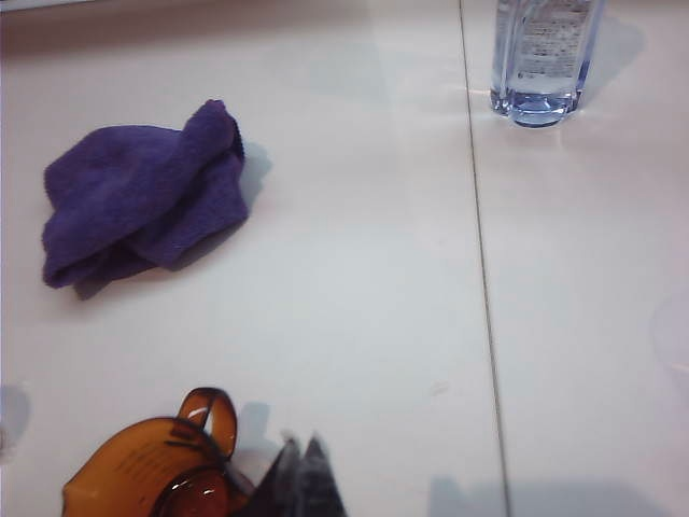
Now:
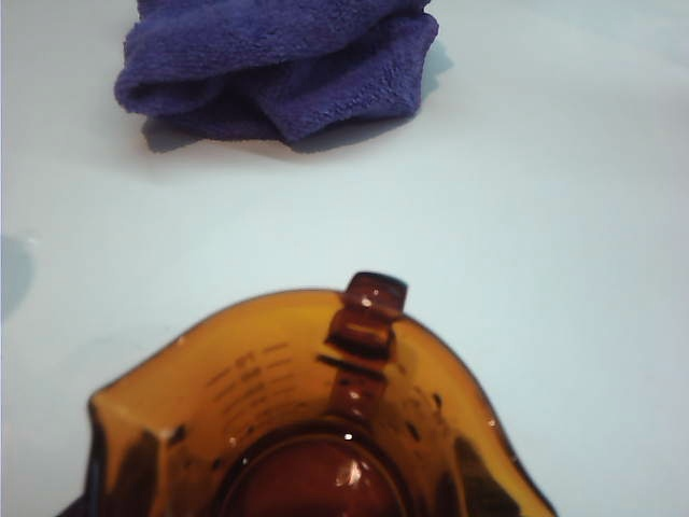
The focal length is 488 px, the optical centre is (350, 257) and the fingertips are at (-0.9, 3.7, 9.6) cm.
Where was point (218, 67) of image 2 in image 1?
[99, 245]
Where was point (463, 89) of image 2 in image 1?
[279, 185]
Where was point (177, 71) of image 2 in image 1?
[76, 256]
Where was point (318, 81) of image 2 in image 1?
[168, 226]
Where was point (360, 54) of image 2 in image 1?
[190, 200]
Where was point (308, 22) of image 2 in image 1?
[144, 201]
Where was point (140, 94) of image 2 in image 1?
[59, 276]
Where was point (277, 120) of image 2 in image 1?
[150, 259]
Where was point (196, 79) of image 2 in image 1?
[89, 255]
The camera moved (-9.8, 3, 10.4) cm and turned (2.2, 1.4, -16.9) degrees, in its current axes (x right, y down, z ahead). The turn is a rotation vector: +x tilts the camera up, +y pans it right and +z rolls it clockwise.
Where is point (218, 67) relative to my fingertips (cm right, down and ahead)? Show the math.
Match in image 1: (99, 245)
Lens distortion: small
With the camera's turn undone = (99, 245) rotated by (-2.2, -1.4, 16.9) degrees = (96, 189)
Shift in x = 96 - 218 = -122 px
Pixels from centre = 96 - 350 = -254 px
Depth = (focal length * move right - pixels from centre * move ahead) / shift = (488 * (-9.8) - (-254) * 10.4) / (-122) = (-4782.4 - (-2641.6)) / (-122) = -2140.8 / (-122) = 17.5 cm
Right of the camera = (x - centre x) * depth / focal length = (218 - 350) * 17.5 / 488 = -4.7 cm
Down from the camera = (y - centre y) * depth / focal length = (67 - 257) * 17.5 / 488 = -6.8 cm
Offset = (right, down, depth) - fingertips = (-4.7, -6.8, 17.5) - (-0.9, 3.7, 9.6) = (-3.8, -10.5, 7.9) cm
Between the fingers? no
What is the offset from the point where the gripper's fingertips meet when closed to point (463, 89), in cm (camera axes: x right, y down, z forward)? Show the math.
Match in image 1: (279, 185)
Lens distortion: small
With the camera's turn undone = (279, 185) rotated by (-2.2, -1.4, 16.9) degrees = (289, 184)
Shift in x = 289 - 463 = -174 px
Pixels from centre = 289 - 350 = -61 px
Depth = (focal length * move right - pixels from centre * move ahead) / shift = (488 * (-9.8) - (-61) * 10.4) / (-174) = (-4782.4 - (-634.4)) / (-174) = -4148 / (-174) = 23.8 cm
Right of the camera = (x - centre x) * depth / focal length = (463 - 350) * 23.8 / 488 = 5.5 cm
Down from the camera = (y - centre y) * depth / focal length = (89 - 257) * 23.8 / 488 = -8.2 cm
Offset = (right, down, depth) - fingertips = (5.5, -8.2, 23.8) - (-0.9, 3.7, 9.6) = (6.4, -11.9, 14.2) cm
Between the fingers? no
